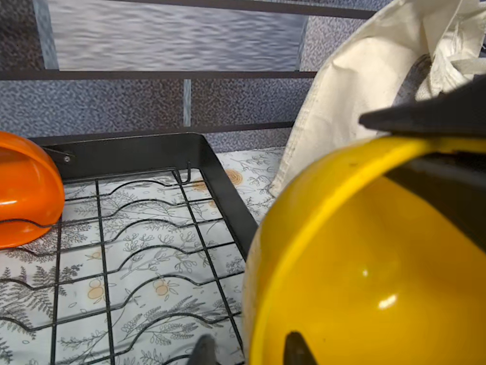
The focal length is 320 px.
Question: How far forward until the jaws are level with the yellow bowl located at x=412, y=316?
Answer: Estimated 3.0 centimetres.

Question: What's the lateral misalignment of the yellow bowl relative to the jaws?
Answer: For the yellow bowl: 6.8 centimetres right.

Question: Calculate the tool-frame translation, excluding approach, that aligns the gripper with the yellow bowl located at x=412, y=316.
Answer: It's 6.8 centimetres right and 2.5 centimetres down.

